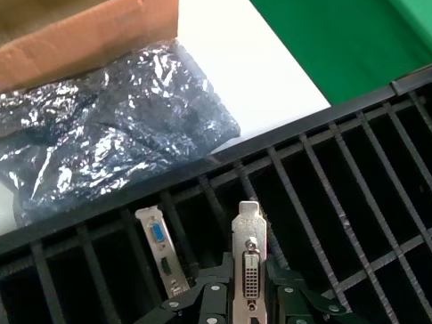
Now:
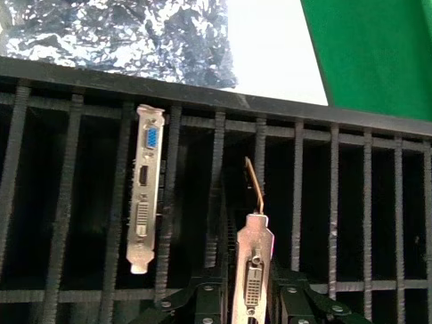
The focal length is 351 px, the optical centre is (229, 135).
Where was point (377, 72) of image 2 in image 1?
[366, 61]
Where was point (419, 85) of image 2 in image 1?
[409, 59]
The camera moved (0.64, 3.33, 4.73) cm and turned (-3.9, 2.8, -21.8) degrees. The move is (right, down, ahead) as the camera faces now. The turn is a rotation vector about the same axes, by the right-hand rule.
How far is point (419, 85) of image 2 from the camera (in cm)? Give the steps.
In image 1: (409, 59)
Lens distortion: small
Without the rotation = (409, 59) rotated by (3.9, -2.8, 21.8) degrees = (409, 105)
Parallax in y = 105 - 85 = 20 px
Pixels from centre = 105 - 135 = -30 px
Depth = (focal length * move down - pixels from centre * move ahead) / parallax = (351 * 3.33 - (-30) * 4.73) / 20 = (1168.83 - (-141.9)) / 20 = 1310.73 / 20 = 65.5 cm
